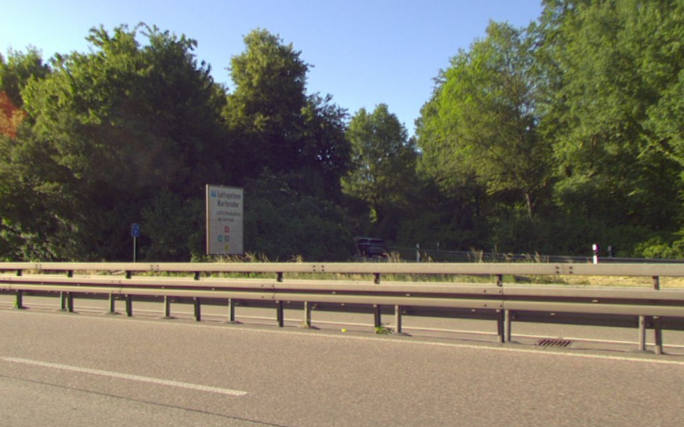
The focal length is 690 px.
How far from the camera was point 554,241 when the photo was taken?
1708 inches

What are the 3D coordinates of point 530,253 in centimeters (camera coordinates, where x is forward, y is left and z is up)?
(4433, -1171, -246)

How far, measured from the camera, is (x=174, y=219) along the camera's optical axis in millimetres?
35962

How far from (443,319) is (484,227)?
4345 cm

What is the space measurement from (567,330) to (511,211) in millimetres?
38690

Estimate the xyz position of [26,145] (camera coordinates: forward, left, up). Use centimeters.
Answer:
(3856, 1804, 379)

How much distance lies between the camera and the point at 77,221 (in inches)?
1485

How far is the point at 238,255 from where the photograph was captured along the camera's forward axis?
109 ft

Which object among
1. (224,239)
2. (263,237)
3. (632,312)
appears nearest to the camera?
(632,312)

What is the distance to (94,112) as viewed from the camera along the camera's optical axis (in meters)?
37.8

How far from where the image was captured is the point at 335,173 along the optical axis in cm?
4567

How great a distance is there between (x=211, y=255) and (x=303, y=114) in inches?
551

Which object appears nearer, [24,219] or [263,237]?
[263,237]

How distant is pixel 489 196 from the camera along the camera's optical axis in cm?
5584

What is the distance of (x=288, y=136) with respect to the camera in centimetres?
4497

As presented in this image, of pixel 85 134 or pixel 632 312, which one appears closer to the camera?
pixel 632 312

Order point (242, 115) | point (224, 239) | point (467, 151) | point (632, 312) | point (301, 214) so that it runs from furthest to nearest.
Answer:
1. point (467, 151)
2. point (242, 115)
3. point (301, 214)
4. point (224, 239)
5. point (632, 312)

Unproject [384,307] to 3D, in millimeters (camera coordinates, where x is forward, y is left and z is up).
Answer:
(10581, -638, -1402)

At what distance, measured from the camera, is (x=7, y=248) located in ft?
141

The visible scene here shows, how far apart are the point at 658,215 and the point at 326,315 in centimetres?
3446

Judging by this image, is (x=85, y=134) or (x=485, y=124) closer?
(x=85, y=134)

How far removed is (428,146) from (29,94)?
1330 inches

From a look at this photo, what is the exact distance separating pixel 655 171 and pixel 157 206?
3136cm
